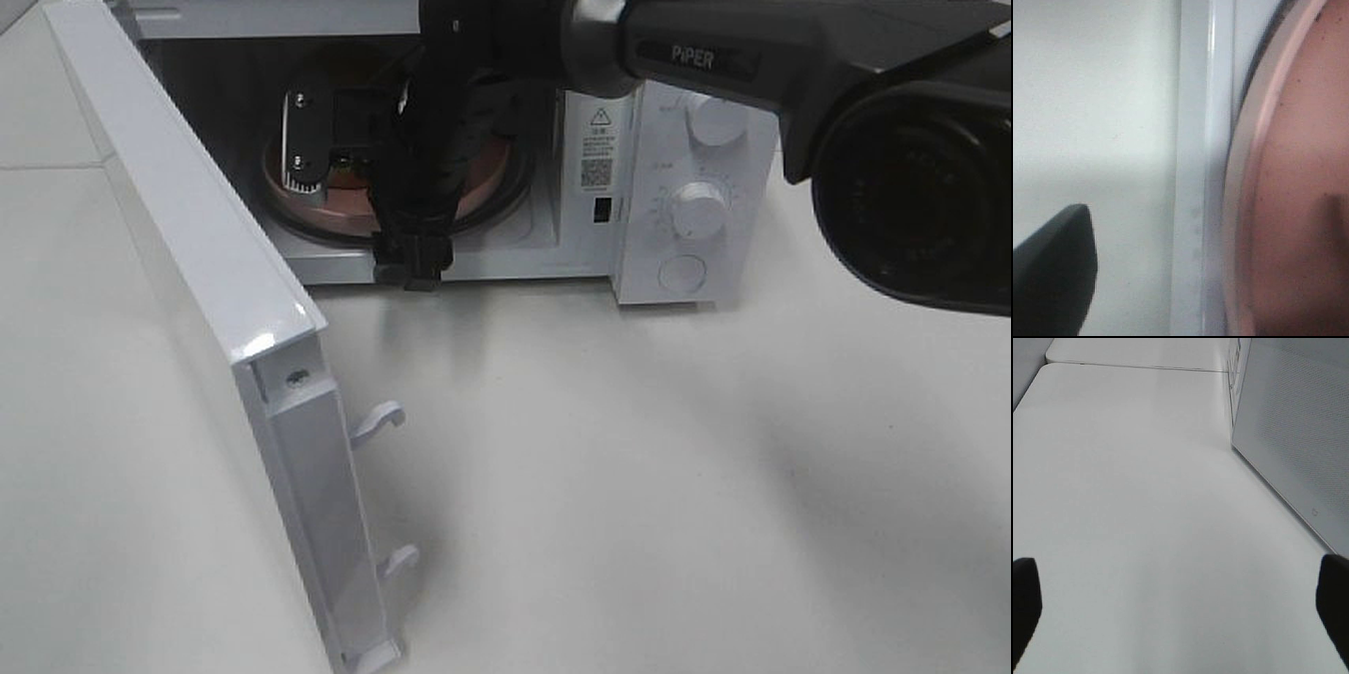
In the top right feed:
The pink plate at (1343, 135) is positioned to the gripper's right.
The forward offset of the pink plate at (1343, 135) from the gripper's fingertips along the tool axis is 3.1 centimeters.
